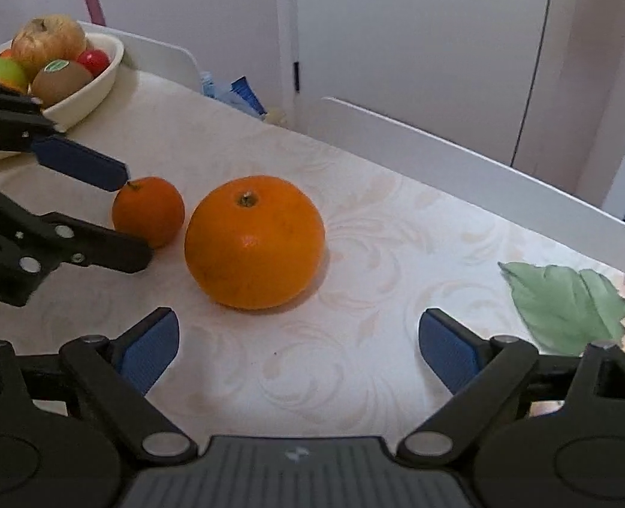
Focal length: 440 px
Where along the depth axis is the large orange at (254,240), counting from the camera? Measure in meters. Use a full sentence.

The camera is separated from the large orange at (254,240) by 0.165 m.

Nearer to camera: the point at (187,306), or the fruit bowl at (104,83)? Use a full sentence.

Of the point at (187,306) and the fruit bowl at (104,83), the lower depth value goes to the point at (187,306).

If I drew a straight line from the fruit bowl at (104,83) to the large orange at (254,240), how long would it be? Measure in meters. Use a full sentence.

The 3D distance between the fruit bowl at (104,83) and the large orange at (254,240) comes to 0.221 m.

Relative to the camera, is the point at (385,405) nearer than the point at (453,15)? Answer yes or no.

yes

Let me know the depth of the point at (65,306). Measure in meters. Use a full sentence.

The point at (65,306) has a depth from the camera of 0.188 m.

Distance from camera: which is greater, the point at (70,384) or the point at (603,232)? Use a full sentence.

Comparing the point at (603,232) and the point at (70,384), the more distant object is the point at (603,232).

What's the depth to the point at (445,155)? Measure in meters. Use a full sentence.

The range from the camera to the point at (445,155) is 0.214 m.

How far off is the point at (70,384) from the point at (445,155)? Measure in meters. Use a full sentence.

The point at (445,155) and the point at (70,384) are 0.194 m apart.

